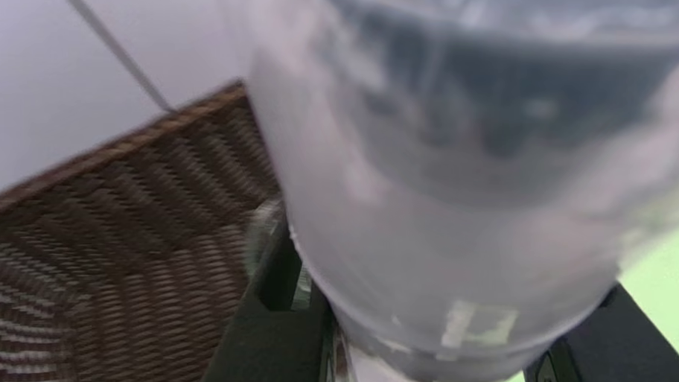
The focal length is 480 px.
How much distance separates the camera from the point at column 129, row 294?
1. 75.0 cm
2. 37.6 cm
2. 37.6 cm
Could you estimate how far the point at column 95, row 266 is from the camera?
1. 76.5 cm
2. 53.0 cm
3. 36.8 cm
3. 36.8 cm
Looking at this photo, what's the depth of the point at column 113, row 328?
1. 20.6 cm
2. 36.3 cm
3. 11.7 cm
2. 36.3 cm
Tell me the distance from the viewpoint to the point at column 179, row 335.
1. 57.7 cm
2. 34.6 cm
2. 34.6 cm
